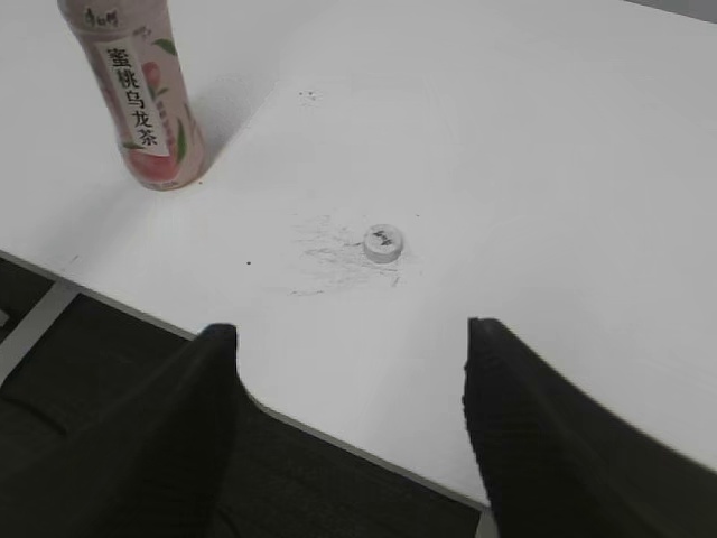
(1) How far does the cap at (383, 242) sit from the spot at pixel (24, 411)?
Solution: About 44.2 inches, straight-line.
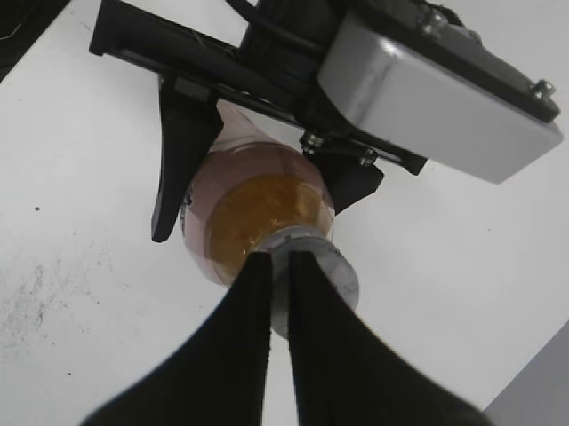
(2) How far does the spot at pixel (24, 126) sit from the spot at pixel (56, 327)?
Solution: About 6.0 inches, straight-line.
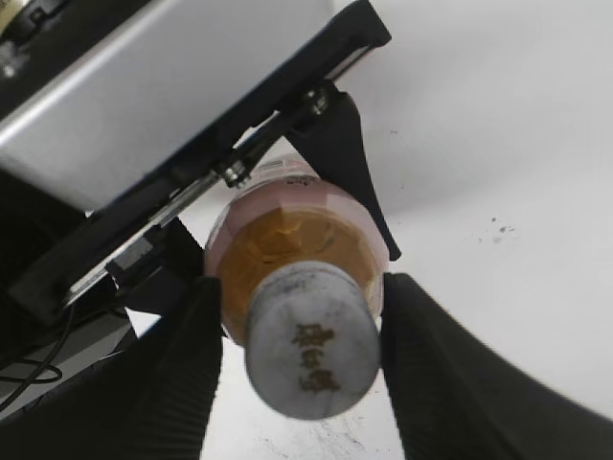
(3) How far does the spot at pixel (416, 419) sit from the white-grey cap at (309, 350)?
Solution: About 0.9 inches, straight-line.
